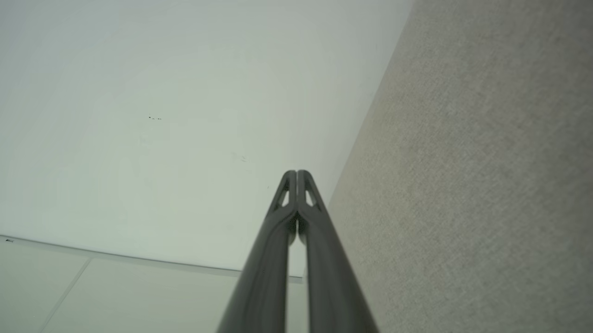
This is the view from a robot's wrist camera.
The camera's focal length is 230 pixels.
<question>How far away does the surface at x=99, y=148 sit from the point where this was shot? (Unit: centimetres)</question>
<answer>Approx. 69.6 cm</answer>
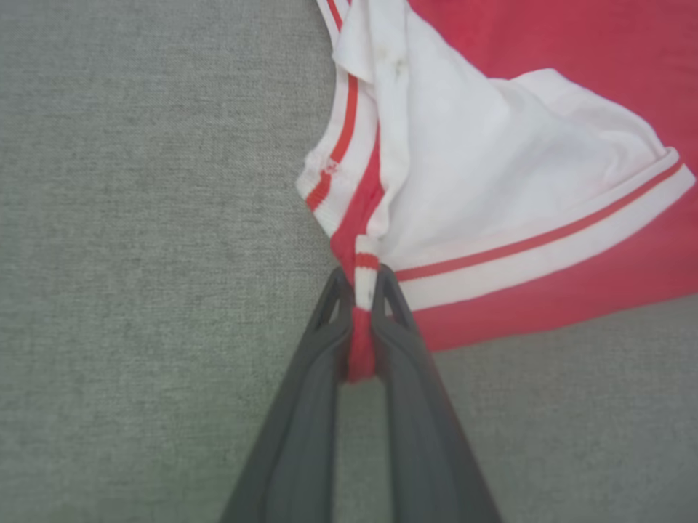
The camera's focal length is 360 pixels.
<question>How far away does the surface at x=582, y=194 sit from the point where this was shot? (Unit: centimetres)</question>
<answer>Approx. 12.2 cm</answer>
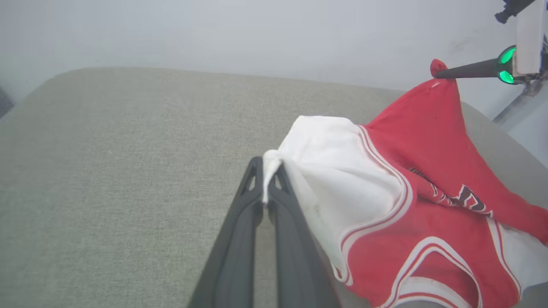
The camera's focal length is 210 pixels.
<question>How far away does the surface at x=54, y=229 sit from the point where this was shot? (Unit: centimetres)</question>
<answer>Approx. 19.6 cm</answer>
